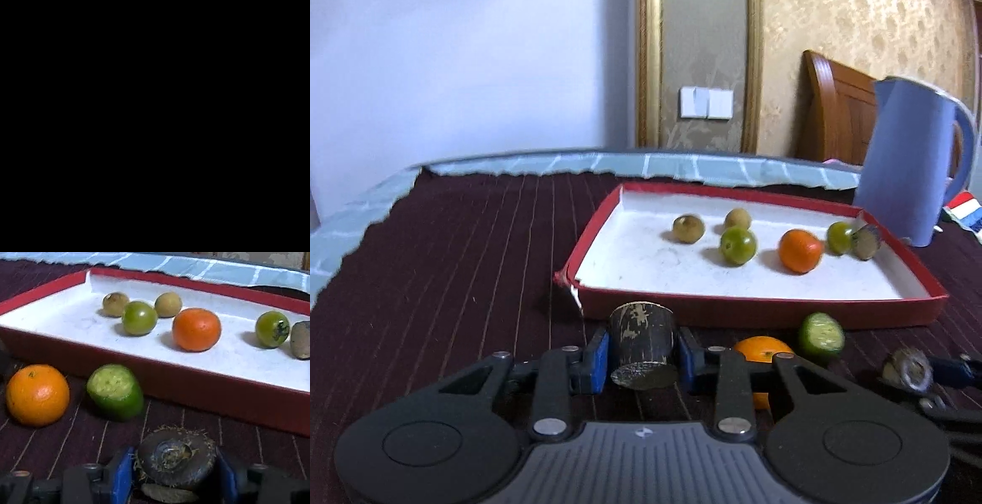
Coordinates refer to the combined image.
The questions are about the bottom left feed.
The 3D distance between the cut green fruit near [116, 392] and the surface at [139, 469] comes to 2.8 inches.
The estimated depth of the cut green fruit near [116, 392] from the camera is 7.6 inches.
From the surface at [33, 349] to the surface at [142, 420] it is 4.4 inches.
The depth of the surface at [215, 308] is 14.2 inches.
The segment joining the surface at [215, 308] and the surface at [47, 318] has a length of 7.6 inches.
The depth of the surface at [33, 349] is 9.8 inches.
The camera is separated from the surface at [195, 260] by 23.8 inches.
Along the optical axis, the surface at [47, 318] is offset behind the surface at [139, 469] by 8.5 inches.
